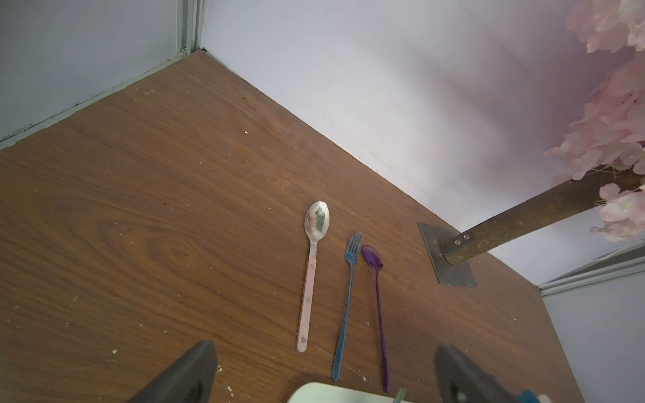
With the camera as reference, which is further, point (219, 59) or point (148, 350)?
point (219, 59)

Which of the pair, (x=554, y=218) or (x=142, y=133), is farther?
(x=554, y=218)

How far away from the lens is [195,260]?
0.906 ft

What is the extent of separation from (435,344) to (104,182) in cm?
54.0

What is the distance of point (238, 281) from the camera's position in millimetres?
288

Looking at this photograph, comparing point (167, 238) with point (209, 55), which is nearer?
point (167, 238)

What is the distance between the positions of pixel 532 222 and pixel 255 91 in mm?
617

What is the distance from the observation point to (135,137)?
0.322 metres

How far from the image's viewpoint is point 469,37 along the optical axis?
399mm

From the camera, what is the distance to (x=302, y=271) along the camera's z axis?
342mm

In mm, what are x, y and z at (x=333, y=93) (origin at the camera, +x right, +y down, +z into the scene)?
(23, -255, 492)

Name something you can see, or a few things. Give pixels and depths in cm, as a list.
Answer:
- blue fork (352, 256): 39.9 cm

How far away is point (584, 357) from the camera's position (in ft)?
2.133

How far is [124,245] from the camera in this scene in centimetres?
24.8

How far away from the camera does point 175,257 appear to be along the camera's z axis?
267 mm

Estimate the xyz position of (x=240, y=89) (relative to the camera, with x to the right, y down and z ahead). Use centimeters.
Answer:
(-18.1, -26.3, 49.2)

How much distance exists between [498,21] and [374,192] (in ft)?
1.159

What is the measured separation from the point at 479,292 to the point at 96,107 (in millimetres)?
819
